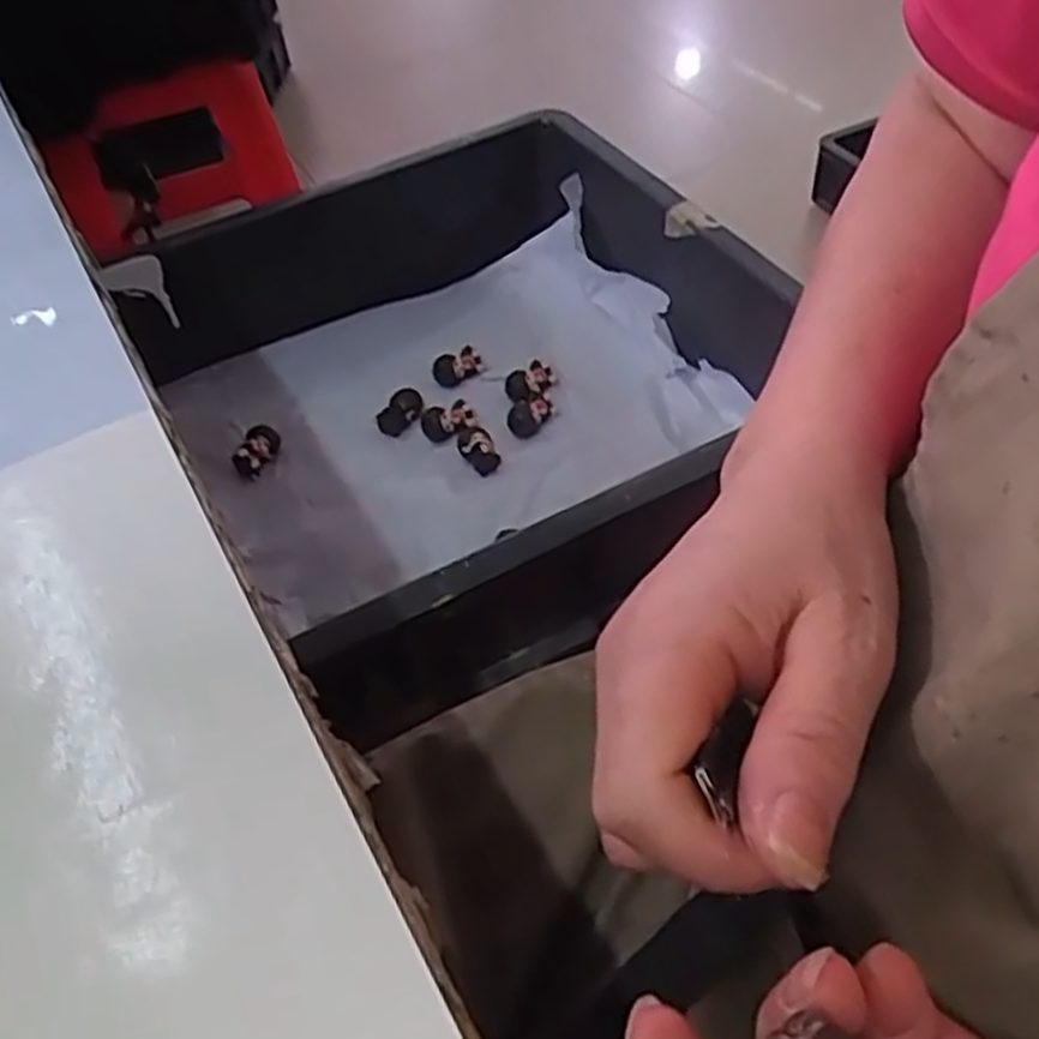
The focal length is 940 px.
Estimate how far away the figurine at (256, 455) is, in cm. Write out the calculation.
Edges: (275, 430), (237, 472)
True span ~ 4.2 cm
Span in the image = sqrt((275 - 237)**2 + (472 - 430)**2) = 57 px
Distance from the camera = focal length * true span / span in the image = 940 * 4.2 / 57 = 69.3 cm
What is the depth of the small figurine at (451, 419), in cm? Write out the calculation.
Edges: (422, 430), (473, 409)
True span ~ 4.2 cm
Span in the image = sqrt((473 - 422)**2 + (430 - 409)**2) = 55 px
Distance from the camera = focal length * true span / span in the image = 940 * 4.2 / 55 = 71.8 cm
